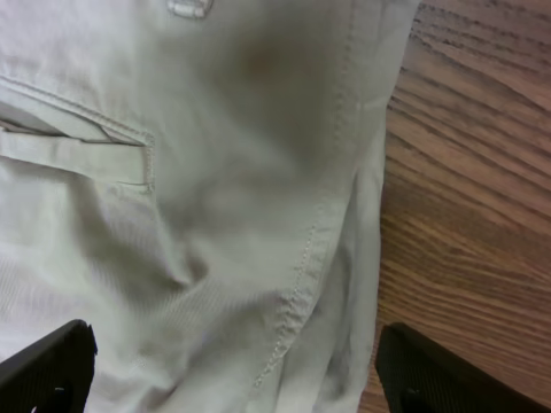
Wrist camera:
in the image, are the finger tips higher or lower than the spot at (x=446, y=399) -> higher
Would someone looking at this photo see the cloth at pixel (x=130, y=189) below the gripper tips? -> no
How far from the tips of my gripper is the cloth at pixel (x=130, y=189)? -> ~9.7 cm
